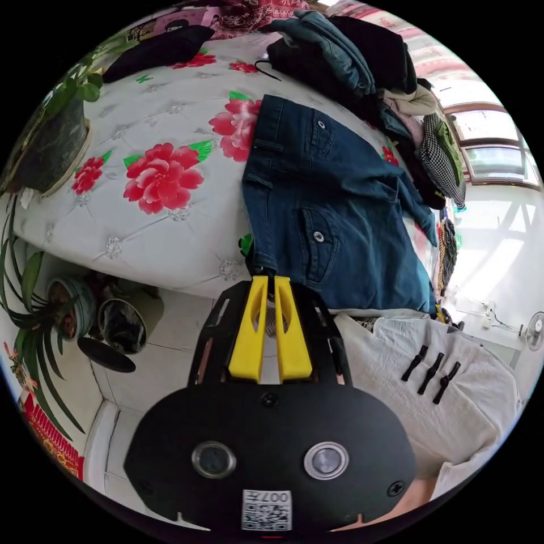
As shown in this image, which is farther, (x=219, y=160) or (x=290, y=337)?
(x=219, y=160)

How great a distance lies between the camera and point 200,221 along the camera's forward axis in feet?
0.727

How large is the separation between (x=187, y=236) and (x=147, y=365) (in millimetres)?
1277

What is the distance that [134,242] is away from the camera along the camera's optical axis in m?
0.183

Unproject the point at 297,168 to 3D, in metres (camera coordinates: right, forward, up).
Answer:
(0.042, 0.241, 0.188)

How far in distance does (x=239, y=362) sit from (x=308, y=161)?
30.2cm

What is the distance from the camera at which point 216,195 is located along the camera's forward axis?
22.8 cm

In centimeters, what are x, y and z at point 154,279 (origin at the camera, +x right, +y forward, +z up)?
(-18.9, 21.3, -0.6)

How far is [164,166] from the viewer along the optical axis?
0.188m

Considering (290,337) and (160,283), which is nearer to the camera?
(290,337)

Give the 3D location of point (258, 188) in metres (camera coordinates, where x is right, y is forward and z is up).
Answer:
(-0.025, 0.242, 0.146)

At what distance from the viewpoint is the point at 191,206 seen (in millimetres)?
213

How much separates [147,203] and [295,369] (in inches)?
11.13

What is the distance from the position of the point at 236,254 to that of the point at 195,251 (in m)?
0.063

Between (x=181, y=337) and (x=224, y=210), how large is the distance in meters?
1.027

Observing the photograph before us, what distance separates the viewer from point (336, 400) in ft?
0.145

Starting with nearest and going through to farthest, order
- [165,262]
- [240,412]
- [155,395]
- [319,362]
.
[240,412], [319,362], [165,262], [155,395]

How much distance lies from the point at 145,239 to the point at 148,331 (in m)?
0.682

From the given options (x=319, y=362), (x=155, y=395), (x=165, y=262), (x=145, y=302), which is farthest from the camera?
(x=155, y=395)

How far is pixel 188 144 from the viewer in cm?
19.5

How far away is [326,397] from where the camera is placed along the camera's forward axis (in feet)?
0.150

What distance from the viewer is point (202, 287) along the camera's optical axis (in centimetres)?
24.0

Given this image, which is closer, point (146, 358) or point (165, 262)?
point (165, 262)
